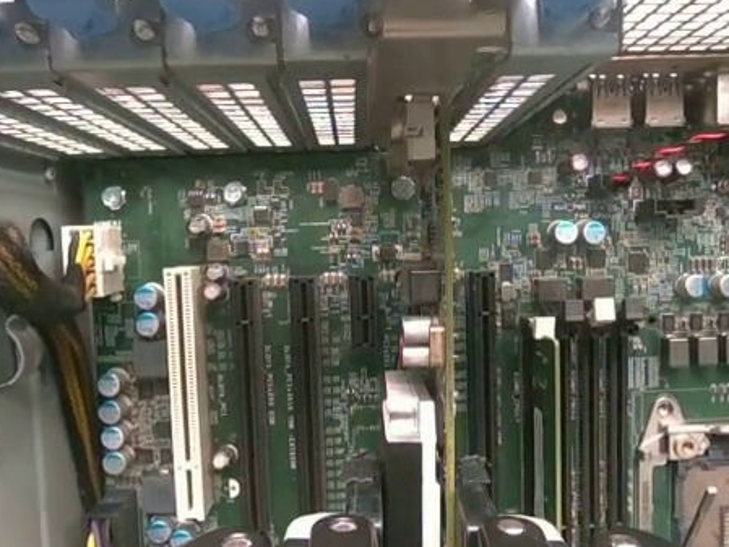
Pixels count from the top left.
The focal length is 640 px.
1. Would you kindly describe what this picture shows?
The picture shows the inside of a computer case, with a green circuit board, several slots, a bundle of cables on the left and an upright card near the gripper at the bottom.
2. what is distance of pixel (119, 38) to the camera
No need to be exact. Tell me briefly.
About 4 inches from the camera.
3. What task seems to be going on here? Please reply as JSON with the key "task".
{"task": "inserting or removing an expansion card"}
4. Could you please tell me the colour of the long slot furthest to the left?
The long slot furthest to the left is off-white.
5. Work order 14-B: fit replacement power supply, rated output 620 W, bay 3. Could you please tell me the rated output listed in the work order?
620 W
